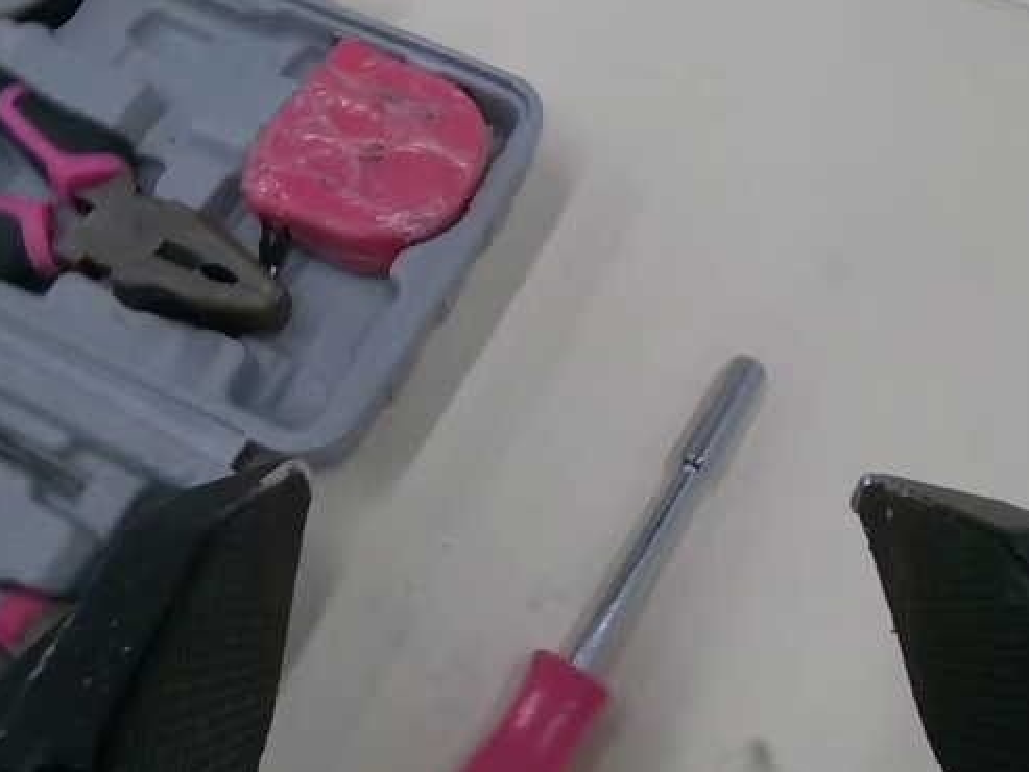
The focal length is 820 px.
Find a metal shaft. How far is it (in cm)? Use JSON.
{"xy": [723, 418], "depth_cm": 20.0}
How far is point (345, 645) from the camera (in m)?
0.18
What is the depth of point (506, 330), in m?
0.21
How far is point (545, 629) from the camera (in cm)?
18.2
